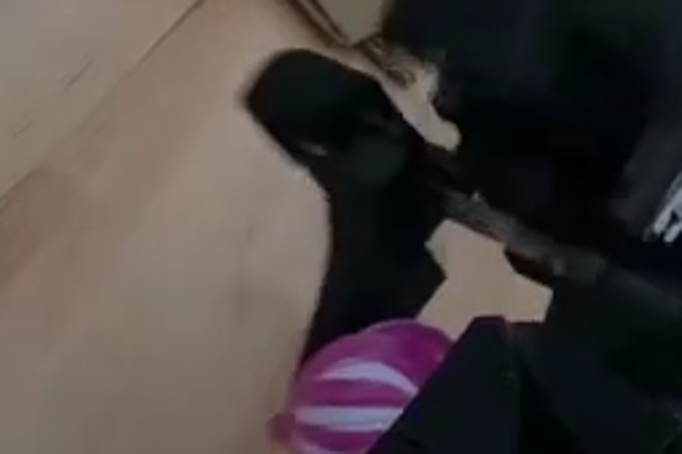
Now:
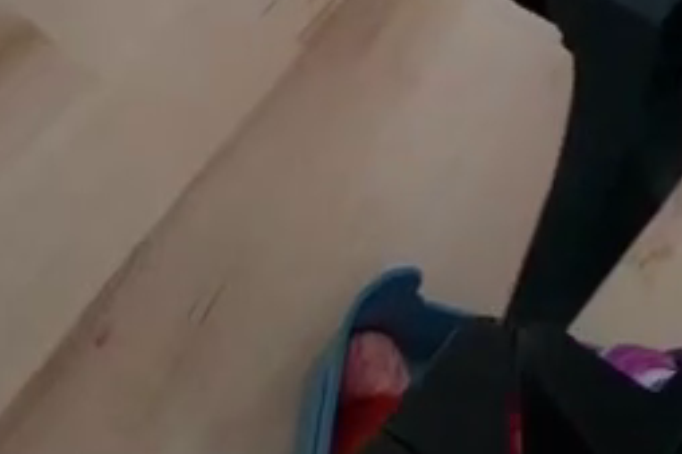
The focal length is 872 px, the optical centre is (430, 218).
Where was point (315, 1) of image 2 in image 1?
out of view
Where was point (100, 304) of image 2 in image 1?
out of view
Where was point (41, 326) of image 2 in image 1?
out of view
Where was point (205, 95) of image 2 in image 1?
out of view
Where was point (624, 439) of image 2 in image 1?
on the gripper
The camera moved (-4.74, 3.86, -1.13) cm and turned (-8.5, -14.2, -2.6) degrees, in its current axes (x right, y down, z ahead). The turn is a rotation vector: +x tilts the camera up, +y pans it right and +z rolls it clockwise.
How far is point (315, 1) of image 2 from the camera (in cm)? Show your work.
In image 1: out of view, so can't triangulate
Estimated depth ≈ 36.1 cm
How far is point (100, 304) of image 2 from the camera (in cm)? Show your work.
In image 1: out of view, so can't triangulate
Estimated depth ≈ 27.8 cm
